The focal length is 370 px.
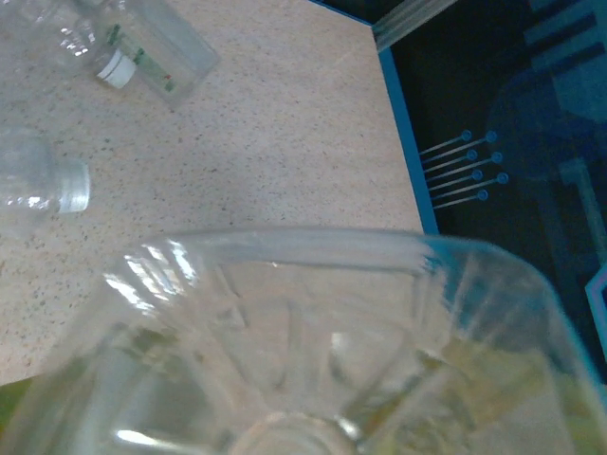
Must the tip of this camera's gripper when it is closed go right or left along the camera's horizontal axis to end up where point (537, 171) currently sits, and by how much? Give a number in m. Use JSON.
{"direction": "right", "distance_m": 0.368}

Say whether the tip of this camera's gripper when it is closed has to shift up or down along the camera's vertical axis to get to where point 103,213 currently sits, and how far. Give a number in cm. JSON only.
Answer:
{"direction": "up", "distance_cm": 4.6}

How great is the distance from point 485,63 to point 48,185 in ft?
2.142

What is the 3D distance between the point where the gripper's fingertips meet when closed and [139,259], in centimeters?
28.0

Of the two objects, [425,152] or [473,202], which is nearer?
[473,202]

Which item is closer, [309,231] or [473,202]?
[309,231]

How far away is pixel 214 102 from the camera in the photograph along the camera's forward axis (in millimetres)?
425

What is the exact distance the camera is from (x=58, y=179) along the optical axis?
25.2cm

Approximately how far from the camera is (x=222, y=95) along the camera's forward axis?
434mm

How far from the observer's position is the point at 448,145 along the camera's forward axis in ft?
2.229

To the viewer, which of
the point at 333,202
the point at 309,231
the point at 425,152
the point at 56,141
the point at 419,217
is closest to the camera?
the point at 56,141

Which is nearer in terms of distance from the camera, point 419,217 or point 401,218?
point 401,218

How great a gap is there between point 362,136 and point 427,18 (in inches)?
10.91

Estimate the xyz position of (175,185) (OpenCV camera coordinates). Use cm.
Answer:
(-12.9, -4.2, 37.3)

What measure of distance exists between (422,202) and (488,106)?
195 millimetres

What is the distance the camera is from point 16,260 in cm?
27.6

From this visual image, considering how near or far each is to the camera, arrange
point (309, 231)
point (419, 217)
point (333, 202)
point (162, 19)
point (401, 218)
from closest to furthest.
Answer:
point (162, 19) < point (309, 231) < point (333, 202) < point (401, 218) < point (419, 217)

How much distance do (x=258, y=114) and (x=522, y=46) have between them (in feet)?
1.440

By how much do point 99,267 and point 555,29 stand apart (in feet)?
2.220

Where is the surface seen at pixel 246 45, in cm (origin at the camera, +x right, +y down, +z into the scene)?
(-7.4, -23.6, 47.6)

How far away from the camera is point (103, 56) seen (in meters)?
0.320

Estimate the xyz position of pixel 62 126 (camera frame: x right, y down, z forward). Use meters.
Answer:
(-0.208, -0.087, 0.315)

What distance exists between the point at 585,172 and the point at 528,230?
4.57 inches

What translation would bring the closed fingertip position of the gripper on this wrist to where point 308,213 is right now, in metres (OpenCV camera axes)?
(0.006, -0.051, 0.391)

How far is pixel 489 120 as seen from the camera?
0.622m

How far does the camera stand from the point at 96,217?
318mm

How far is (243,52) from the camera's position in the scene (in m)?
0.470
